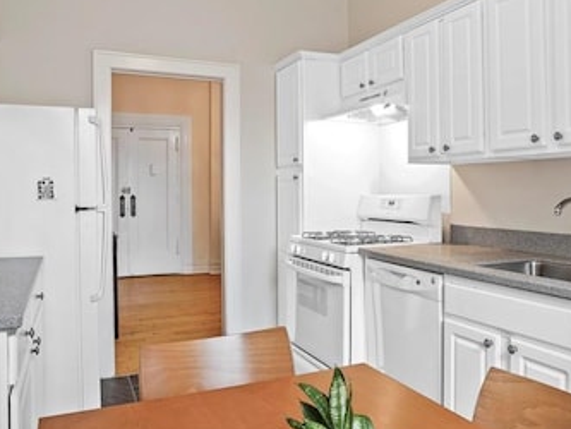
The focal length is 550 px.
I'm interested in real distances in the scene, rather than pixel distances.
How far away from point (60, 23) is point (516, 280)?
10.4 ft

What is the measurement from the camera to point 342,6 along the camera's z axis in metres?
4.45

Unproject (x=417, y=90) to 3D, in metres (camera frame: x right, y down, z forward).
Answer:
(0.75, -0.71, 3.04)

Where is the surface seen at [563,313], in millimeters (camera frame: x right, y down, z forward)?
(956, 336, 1865)

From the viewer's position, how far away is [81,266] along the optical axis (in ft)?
9.48

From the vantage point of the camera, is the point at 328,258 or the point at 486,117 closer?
the point at 486,117

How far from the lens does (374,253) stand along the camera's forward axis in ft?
9.64

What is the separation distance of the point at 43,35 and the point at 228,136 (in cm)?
138

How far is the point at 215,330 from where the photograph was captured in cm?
472

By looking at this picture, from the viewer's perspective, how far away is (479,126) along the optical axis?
264 centimetres

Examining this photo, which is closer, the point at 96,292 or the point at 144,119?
the point at 96,292

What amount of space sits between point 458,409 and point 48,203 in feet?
7.01

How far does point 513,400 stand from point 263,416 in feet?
1.80

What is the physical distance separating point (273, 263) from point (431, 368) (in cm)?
187

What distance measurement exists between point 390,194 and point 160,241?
458 cm

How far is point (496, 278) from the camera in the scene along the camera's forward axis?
2.13m

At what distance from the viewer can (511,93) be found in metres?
2.44

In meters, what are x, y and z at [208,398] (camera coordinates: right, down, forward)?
(-0.18, 0.43, 1.30)

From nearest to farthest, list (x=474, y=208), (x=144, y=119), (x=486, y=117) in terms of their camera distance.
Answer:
(x=486, y=117)
(x=474, y=208)
(x=144, y=119)

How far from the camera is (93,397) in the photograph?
3.01 m

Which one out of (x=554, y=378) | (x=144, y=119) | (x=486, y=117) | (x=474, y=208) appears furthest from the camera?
(x=144, y=119)

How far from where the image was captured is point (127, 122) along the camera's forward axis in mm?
7410

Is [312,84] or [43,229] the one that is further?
[312,84]
